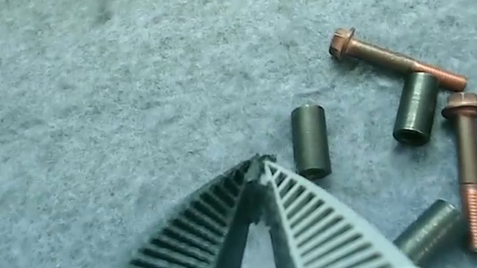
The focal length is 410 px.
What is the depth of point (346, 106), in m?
0.226
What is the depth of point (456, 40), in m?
0.239
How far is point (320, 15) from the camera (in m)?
0.258
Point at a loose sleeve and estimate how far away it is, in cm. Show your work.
Location: (312, 140)
Endpoints: (293, 144), (327, 140)
Size in the image = √((327 - 293)² + (144 - 140)²) = 34 px
Real size ≈ 1.7 cm
Depth = focal length × real size / size in the image = 410 × 1.7 / 34 = 20.5 cm
